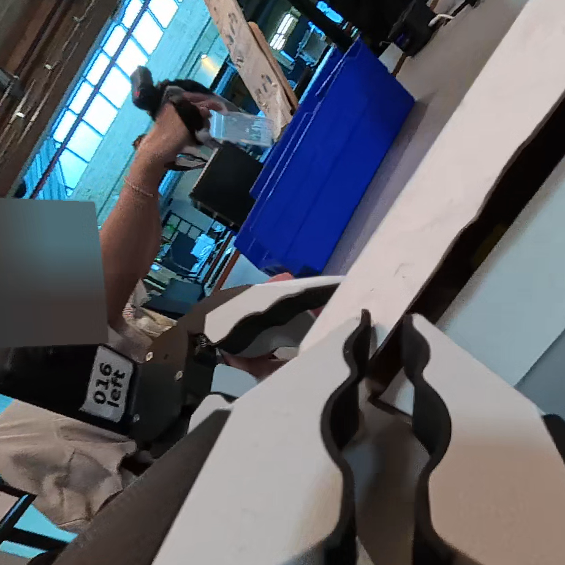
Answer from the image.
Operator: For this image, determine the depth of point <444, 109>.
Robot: 53.5 centimeters.
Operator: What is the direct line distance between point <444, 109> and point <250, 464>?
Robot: 53.2 centimeters.
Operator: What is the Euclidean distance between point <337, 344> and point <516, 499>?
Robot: 5.6 centimeters.
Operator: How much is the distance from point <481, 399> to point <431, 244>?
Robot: 6.7 centimeters.
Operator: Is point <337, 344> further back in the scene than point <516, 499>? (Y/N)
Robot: Y.
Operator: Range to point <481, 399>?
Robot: 8.9 centimeters.
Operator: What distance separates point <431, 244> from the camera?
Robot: 14.7 centimeters.
